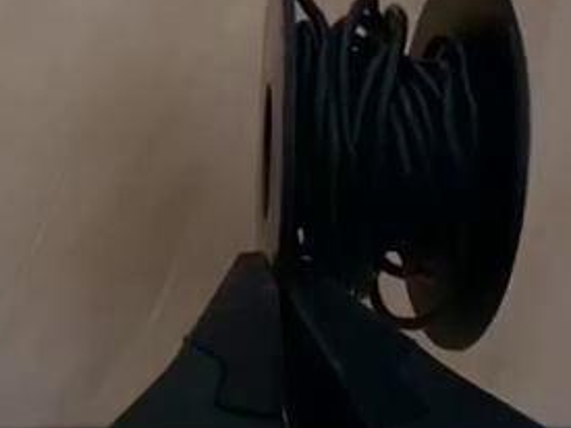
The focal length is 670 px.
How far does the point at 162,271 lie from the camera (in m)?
0.146

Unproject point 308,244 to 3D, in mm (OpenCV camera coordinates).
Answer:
(3, 5, 112)

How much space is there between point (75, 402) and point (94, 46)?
8.5 cm

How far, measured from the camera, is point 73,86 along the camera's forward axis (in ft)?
0.507

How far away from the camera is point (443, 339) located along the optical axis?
12.0 centimetres

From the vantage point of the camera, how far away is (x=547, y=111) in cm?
23.9

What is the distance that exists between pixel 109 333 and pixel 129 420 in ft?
0.260

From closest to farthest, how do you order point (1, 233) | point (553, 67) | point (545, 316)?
point (1, 233), point (545, 316), point (553, 67)

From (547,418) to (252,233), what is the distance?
8.9cm

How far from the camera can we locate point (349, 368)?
7.2 cm

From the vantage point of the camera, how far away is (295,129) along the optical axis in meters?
0.108

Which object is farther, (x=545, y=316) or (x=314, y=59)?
(x=545, y=316)

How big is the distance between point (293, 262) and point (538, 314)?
11.6 centimetres

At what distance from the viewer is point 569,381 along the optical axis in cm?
18.9

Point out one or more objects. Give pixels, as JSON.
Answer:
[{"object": "cable spool", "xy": [391, 152]}]

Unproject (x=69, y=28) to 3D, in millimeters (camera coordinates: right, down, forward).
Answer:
(-54, -46, 161)

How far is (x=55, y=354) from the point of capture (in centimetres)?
12.8

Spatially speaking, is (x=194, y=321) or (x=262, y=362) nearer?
(x=262, y=362)
